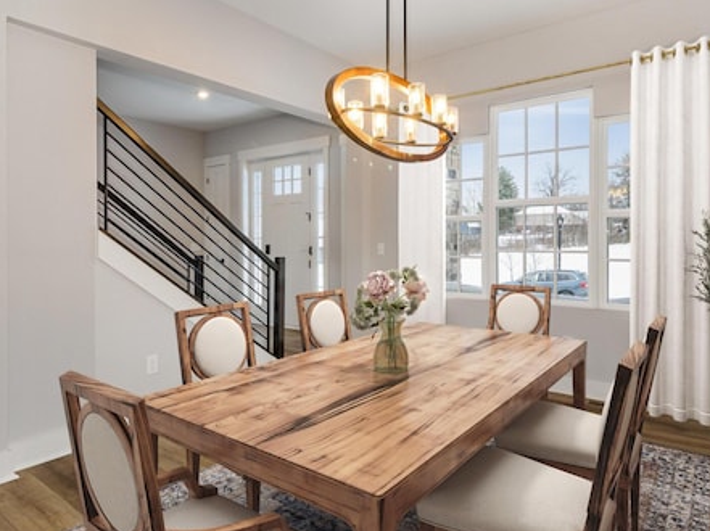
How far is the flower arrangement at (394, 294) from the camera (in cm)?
196.2
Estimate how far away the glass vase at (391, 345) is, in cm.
193.3
